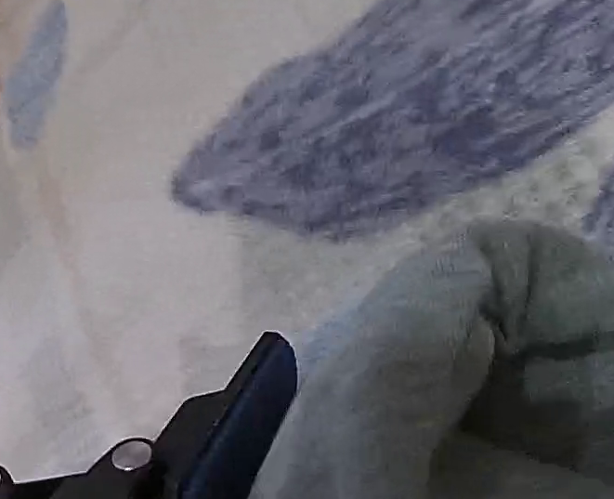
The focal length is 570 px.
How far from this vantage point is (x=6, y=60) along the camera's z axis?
27.5cm

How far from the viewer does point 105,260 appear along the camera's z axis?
0.231 meters

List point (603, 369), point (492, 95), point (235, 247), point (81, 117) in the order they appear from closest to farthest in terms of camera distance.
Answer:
point (603, 369), point (492, 95), point (235, 247), point (81, 117)

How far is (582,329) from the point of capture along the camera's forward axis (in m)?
0.122

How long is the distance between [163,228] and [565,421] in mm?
152

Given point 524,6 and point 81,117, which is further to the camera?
point 81,117

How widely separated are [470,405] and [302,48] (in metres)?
0.119

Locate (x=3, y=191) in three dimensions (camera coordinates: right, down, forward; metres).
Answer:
(-0.167, -0.025, 0.277)

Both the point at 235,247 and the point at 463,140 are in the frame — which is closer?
the point at 463,140

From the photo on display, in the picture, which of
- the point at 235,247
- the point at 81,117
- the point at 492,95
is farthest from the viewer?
the point at 81,117

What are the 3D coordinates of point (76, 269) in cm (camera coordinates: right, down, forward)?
(-10.4, 1.0, 24.2)

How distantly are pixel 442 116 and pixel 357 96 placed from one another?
0.092ft

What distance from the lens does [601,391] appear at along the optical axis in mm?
122

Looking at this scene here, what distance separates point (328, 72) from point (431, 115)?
37 millimetres

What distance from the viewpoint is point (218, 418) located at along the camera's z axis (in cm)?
9.6

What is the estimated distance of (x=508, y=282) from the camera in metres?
0.128

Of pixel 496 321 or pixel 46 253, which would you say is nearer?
pixel 496 321

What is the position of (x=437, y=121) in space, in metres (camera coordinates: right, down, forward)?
(0.036, -0.036, 0.156)

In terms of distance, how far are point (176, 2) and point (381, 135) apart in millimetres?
105

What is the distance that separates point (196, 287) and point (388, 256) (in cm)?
7.6

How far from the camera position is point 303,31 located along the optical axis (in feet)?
0.579

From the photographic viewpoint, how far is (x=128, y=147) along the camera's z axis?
22.0 centimetres

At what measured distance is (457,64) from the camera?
0.152m
